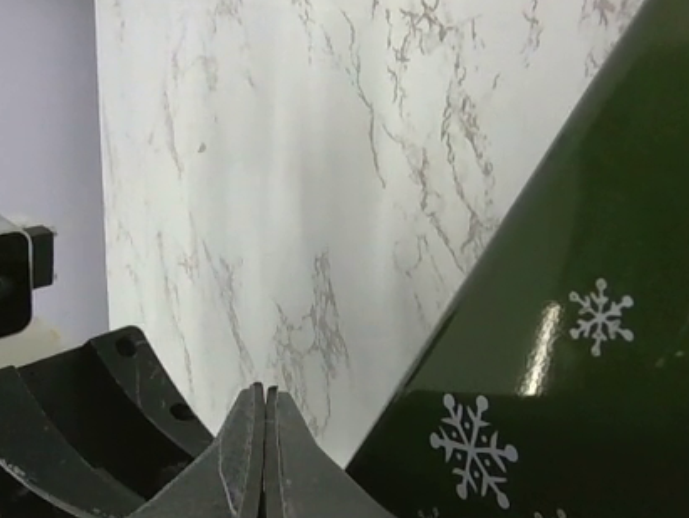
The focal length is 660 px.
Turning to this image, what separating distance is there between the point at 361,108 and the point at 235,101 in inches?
4.67

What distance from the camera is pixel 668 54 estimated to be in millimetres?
74

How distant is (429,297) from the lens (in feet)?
0.702

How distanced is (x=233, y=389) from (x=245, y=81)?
16.5cm

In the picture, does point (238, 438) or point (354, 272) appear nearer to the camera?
point (238, 438)

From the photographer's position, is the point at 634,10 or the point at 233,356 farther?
the point at 233,356

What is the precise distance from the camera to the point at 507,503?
95mm

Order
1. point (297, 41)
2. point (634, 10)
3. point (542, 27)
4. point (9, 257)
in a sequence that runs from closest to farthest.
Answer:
1. point (634, 10)
2. point (542, 27)
3. point (9, 257)
4. point (297, 41)

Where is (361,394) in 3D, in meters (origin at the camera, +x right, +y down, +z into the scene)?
(0.006, 0.052, 0.250)

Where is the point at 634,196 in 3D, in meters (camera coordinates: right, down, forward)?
(0.033, -0.007, 0.079)

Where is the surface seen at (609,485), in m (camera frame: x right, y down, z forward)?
(0.032, 0.028, 0.081)

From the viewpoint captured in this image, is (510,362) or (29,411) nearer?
(510,362)

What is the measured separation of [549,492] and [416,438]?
26 millimetres

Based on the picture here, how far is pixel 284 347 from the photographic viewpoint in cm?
30.5

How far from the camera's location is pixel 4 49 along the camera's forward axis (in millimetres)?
633

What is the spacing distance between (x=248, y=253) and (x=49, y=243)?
0.392 feet

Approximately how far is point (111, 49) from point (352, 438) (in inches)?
17.69

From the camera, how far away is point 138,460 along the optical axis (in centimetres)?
19.5

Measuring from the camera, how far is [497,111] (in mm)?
187

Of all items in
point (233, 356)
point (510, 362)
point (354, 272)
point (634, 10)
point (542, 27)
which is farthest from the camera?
point (233, 356)

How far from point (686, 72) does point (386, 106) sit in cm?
16.2

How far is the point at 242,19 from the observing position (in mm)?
328

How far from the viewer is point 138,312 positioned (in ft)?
1.769
